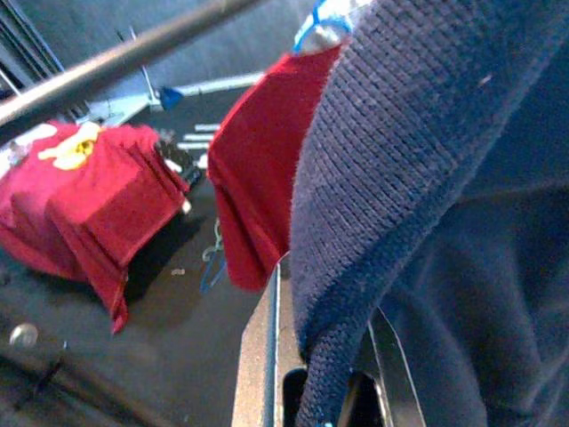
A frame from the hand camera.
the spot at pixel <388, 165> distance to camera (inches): 2
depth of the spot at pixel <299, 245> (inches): 3
